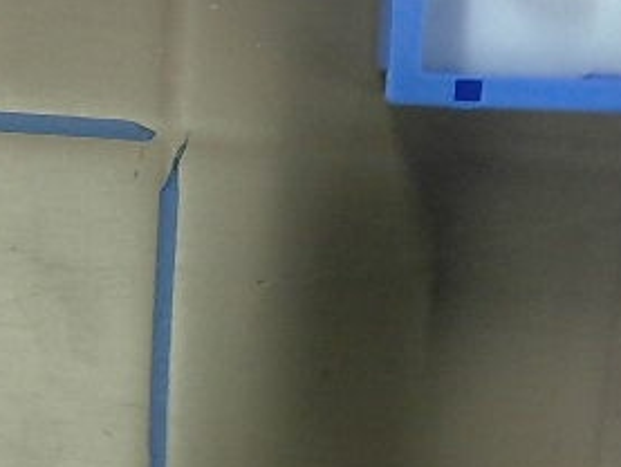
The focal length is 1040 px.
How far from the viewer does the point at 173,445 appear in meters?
0.546

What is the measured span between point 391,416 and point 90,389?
0.159 metres

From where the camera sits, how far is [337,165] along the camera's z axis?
1.729 feet

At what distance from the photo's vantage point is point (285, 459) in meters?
0.550

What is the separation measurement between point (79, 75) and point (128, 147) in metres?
0.043

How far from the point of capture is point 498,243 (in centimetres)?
53.7

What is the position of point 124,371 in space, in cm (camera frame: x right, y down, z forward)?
(-9.8, 7.2, 53.9)

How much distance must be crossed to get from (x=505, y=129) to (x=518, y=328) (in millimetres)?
104

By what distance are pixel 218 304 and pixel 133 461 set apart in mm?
97

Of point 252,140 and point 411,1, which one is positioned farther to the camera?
point 252,140

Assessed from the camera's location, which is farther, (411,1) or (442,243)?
(442,243)

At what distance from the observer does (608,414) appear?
1.814ft

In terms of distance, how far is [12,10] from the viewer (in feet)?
1.668

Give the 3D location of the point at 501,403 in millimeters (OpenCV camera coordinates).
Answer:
(100, 90, 550)

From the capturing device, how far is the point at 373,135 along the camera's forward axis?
52.6 centimetres

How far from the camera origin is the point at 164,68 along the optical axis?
0.516 metres

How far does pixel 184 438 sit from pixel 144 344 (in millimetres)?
56

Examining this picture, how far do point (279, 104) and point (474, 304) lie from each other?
14.4 centimetres

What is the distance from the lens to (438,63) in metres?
0.497

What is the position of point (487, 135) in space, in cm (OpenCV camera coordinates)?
(8.9, -4.9, 52.8)

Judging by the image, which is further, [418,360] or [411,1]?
[418,360]
